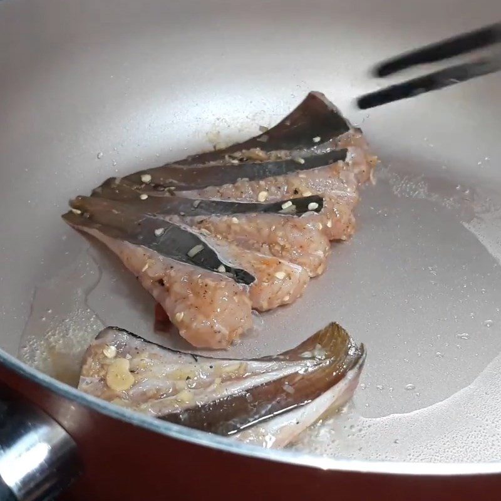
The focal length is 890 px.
Along the camera's viewing axis, the raw marinated fish at pixel 234,220 is 39.6 centimeters out.
Straight-line distance, the fish piece at pixel 226,383 to the raw marinated fish at pixel 234,220: 8.6 centimeters.
Relative to the camera, the fish piece at pixel 226,383 sits at a depth of 33.9 centimeters.
The point at 431,379 and the point at 481,302 are 4.9 centimeters apart.
The depth of the point at 431,379 is 36.7 centimeters.
In camera coordinates, the point at 405,137 has a depth of 46.9 centimeters.
As far as I can tell, the point at 481,302 is 39.4 centimeters from the camera.
The depth of the point at 59,240 is 41.2 centimeters.
